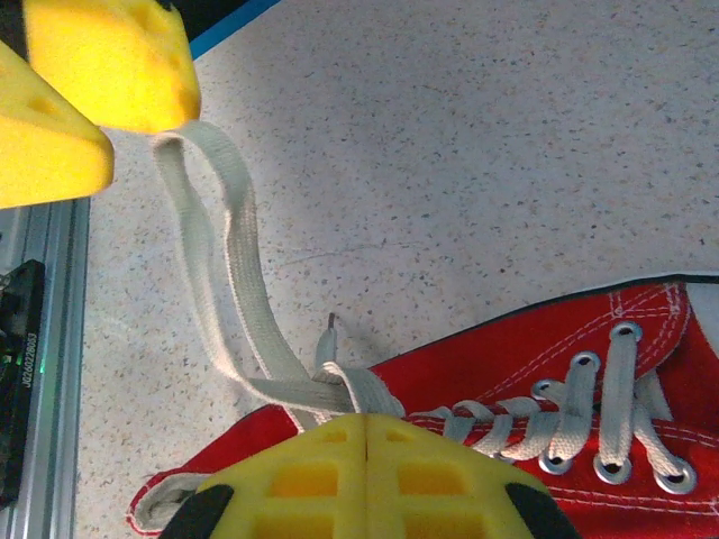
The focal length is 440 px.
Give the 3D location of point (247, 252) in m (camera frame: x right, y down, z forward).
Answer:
(-0.032, -0.006, 0.125)

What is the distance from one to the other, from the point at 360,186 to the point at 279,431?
156mm

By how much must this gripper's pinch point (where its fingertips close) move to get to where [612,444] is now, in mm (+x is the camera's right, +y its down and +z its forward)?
(73, 16, 35)

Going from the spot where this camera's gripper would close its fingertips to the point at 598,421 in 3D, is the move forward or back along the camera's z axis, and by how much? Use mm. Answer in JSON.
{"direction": "forward", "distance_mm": 40}

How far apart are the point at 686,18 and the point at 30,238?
52.7 cm

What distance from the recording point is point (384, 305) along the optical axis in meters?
0.229

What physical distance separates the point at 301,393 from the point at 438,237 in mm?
138

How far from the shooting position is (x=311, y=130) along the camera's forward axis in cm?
31.3

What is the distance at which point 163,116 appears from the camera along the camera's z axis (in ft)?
0.420

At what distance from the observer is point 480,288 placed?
0.213m

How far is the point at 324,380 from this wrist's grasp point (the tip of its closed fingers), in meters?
0.034

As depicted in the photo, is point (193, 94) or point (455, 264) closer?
point (193, 94)

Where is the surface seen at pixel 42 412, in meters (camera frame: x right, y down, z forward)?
(-0.220, 0.096, 0.300)

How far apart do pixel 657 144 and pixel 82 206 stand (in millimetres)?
441

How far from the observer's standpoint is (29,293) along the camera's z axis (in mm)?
352

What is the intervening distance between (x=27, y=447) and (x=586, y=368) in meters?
0.343

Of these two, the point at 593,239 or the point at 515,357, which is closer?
the point at 515,357

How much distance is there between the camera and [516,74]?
0.260m

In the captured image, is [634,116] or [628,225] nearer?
[628,225]

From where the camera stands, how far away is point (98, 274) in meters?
0.343

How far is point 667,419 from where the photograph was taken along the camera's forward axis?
131 millimetres

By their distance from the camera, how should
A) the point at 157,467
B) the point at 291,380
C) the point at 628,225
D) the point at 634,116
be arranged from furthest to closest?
the point at 157,467 → the point at 634,116 → the point at 628,225 → the point at 291,380

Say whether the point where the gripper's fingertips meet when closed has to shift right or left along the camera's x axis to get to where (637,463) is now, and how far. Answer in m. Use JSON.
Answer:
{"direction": "right", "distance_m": 0.080}

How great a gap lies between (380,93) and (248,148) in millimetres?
108

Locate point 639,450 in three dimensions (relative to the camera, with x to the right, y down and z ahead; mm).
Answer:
(81, 52, 127)

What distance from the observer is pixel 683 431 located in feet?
0.408

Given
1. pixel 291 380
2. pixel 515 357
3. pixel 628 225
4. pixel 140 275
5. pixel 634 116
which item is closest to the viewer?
pixel 291 380
